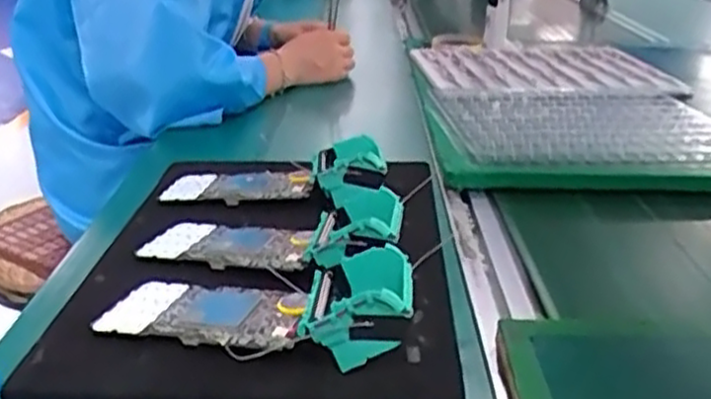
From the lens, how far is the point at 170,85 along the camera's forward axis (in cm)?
86.0

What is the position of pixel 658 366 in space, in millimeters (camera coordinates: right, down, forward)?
(171, 95, 410)

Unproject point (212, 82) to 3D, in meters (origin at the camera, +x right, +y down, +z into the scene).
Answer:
(-0.171, -0.141, 0.869)

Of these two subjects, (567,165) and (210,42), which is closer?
(567,165)

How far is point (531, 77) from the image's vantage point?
3.574 feet

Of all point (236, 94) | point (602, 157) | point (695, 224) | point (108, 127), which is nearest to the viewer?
point (695, 224)

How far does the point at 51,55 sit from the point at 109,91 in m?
0.118

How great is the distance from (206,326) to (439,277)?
183mm

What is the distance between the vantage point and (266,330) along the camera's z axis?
0.427m

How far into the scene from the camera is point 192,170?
704mm

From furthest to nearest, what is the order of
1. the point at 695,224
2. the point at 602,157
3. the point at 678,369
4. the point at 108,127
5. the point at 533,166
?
the point at 108,127
the point at 602,157
the point at 533,166
the point at 695,224
the point at 678,369

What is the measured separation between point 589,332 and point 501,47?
3.075 ft

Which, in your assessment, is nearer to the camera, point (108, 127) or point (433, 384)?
point (433, 384)

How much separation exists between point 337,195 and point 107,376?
0.257 meters

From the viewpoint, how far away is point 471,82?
3.341ft

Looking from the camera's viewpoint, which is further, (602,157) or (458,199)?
(602,157)

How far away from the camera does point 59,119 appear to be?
0.948 meters

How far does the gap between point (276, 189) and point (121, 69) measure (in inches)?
14.54

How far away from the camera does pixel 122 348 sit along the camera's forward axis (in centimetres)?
43.3

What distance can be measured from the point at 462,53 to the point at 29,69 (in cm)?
64.0

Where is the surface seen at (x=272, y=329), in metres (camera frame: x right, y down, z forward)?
(-0.049, 0.076, 0.425)

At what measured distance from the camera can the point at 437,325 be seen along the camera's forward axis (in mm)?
460

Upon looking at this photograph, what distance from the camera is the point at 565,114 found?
916 millimetres
